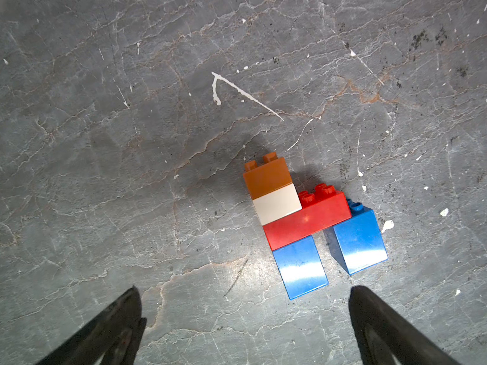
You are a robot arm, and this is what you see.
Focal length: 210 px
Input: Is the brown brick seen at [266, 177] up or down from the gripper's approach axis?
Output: Up.
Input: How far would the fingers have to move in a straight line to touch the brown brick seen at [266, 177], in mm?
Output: 79 millimetres.
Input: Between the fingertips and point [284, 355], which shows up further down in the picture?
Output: Point [284, 355].
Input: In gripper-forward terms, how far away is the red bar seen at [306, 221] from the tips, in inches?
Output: 2.5 inches.
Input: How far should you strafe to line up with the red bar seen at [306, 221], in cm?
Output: Right: 4.2 centimetres.
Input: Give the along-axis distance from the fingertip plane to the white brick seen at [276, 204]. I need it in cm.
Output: 6.7 centimetres.
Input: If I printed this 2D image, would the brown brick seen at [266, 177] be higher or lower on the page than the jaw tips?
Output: Higher.
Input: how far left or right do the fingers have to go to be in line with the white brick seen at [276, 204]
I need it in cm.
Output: Right: 2.0 centimetres.
